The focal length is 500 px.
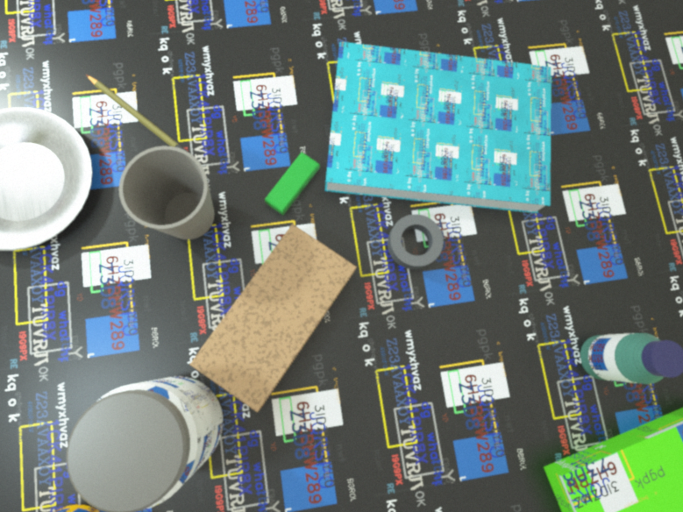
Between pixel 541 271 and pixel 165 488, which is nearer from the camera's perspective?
pixel 165 488

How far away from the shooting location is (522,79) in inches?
20.77

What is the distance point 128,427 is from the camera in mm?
342

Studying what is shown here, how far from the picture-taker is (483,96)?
52.1cm

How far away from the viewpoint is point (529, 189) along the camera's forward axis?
50.4 centimetres

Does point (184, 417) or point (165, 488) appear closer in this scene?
point (165, 488)

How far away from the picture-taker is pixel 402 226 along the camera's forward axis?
0.50 m

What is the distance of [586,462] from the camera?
1.497 ft

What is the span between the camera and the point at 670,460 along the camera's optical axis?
17.91 inches

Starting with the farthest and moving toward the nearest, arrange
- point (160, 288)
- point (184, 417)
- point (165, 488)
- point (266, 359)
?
point (160, 288), point (266, 359), point (184, 417), point (165, 488)

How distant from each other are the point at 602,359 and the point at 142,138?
0.50 meters

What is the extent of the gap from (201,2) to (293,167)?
8.78 inches

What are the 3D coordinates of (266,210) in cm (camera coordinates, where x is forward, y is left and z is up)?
(51.3, 7.7, 4.6)

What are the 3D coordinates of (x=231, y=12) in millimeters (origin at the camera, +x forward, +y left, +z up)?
(553, 121, 269)

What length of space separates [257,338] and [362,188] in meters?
0.18

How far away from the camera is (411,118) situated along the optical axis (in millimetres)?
511

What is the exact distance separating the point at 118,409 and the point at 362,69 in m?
0.39
